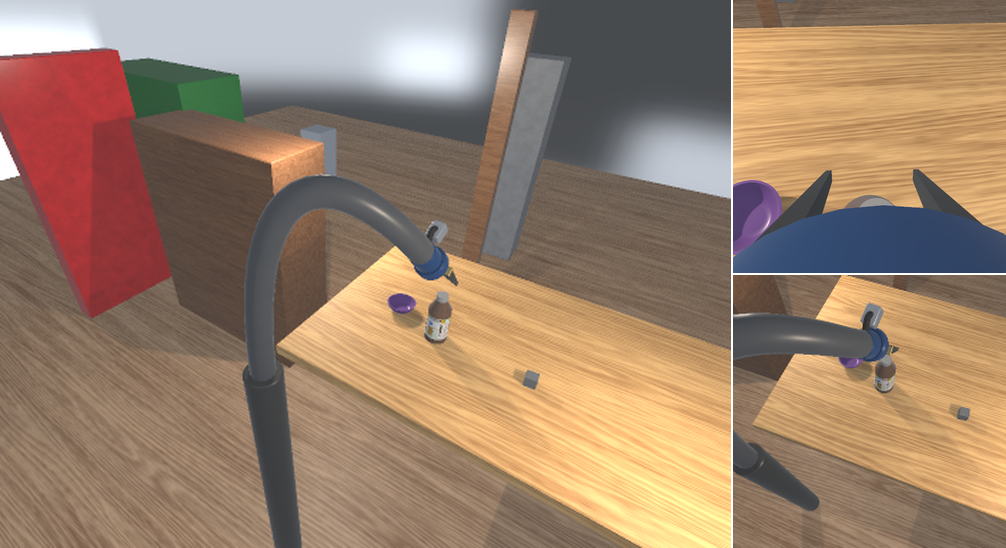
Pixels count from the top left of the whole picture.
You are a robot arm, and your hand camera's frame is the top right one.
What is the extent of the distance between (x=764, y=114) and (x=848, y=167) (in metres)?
0.152

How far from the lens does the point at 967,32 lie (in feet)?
1.624

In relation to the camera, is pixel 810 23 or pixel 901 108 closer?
pixel 901 108

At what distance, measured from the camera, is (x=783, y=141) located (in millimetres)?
325

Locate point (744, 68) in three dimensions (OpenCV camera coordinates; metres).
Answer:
(-0.210, -0.114, 0.385)

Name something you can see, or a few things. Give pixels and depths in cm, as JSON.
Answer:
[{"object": "bowl", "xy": [741, 215], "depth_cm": 26.8}]

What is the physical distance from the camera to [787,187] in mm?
294

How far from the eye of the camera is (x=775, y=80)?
14.92 inches

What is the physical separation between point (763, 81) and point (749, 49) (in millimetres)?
82

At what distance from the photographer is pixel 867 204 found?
0.525 ft

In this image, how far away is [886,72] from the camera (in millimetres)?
413

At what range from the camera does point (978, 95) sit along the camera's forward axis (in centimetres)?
40.7

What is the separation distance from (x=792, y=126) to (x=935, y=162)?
21.4 centimetres

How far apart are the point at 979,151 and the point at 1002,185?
57 millimetres

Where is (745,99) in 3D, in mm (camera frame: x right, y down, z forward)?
(-192, -56, 354)

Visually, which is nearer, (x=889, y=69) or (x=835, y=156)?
(x=835, y=156)

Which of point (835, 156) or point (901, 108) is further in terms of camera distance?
point (901, 108)

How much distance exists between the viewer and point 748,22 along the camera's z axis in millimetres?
1731
